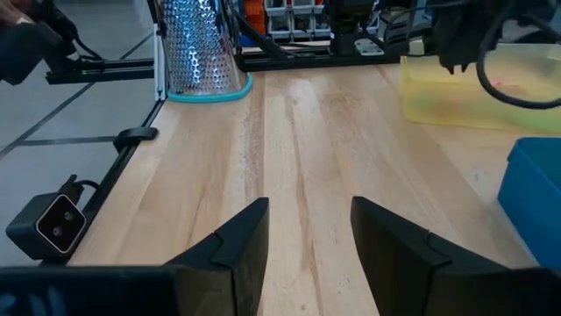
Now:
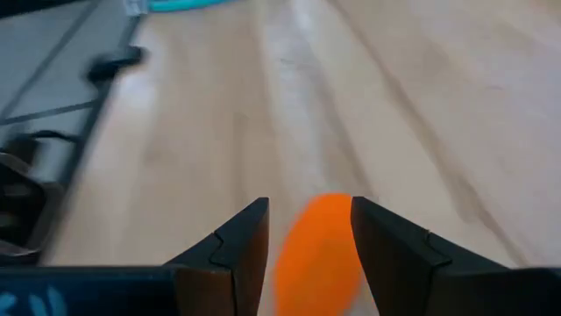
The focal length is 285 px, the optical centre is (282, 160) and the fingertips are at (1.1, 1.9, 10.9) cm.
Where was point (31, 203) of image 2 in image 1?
[71, 224]
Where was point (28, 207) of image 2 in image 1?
[69, 226]
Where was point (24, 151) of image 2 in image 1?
[75, 192]
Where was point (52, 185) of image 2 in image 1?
[84, 216]
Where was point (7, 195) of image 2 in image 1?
[64, 217]
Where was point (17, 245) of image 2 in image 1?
[58, 248]
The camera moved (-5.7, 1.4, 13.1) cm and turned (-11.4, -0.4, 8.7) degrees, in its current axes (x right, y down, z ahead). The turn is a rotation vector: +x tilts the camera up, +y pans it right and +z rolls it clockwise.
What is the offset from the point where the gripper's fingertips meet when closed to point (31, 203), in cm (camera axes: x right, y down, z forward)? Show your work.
In image 1: (71, 224)
Lens distortion: small
Corrected for the turn = (71, 224) rotated by (11.4, 0.4, -8.7) degrees = (89, 196)
Disparity in x = 89 − 31 = 58 px
Pixels from centre = 89 − 282 = -193 px
Depth = (focal length × move right − pixels from centre × move ahead) / disparity = (285 × (-5.7) − (-193) × 13.1) / 58 = (-1624.5 − (-2528.3)) / 58 = 903.8 / 58 = 15.6 cm
Right of the camera ≈ -13.9 cm
Down from the camera ≈ 2.4 cm
From the fingertips = (right, down, depth) − fingertips = (-13.9, 2.4, 15.6) − (1.1, 1.9, 10.9) = (-15.0, 0.5, 4.7) cm
Between the fingers? no
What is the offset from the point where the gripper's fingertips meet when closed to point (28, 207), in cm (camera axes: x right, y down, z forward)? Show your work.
In image 1: (69, 226)
Lens distortion: small
Corrected for the turn = (69, 226) rotated by (11.4, 0.4, -8.7) degrees = (87, 198)
Disparity in x = 87 − 28 = 59 px
Pixels from centre = 87 − 282 = -195 px
Depth = (focal length × move right − pixels from centre × move ahead) / disparity = (285 × (-5.7) − (-195) × 13.1) / 59 = (-1624.5 − (-2554.5)) / 59 = 930 / 59 = 15.8 cm
Right of the camera ≈ -14.3 cm
Down from the camera ≈ 2.7 cm
From the fingertips = (right, down, depth) − fingertips = (-14.3, 2.7, 15.8) − (1.1, 1.9, 10.9) = (-15.4, 0.8, 4.9) cm
Between the fingers? no
